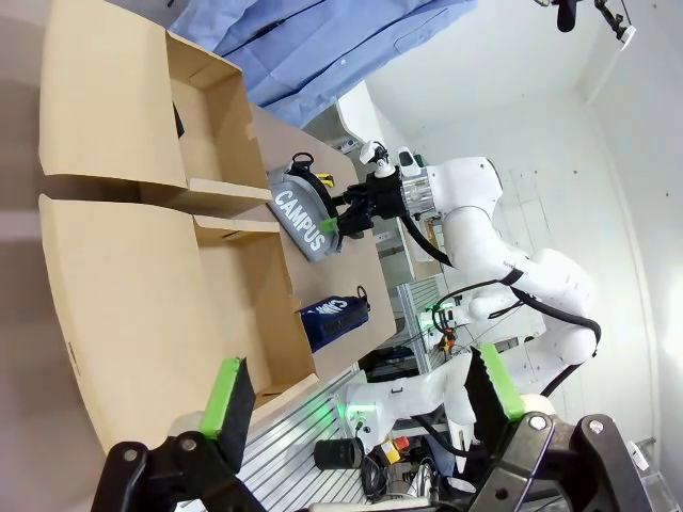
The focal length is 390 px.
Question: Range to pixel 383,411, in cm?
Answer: 102.1 cm

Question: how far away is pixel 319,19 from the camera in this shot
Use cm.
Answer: 69.2 cm

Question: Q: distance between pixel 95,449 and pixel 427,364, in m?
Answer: 1.872 m

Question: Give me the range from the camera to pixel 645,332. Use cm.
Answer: 261.1 cm

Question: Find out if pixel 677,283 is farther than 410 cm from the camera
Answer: no

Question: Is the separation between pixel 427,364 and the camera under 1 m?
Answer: no

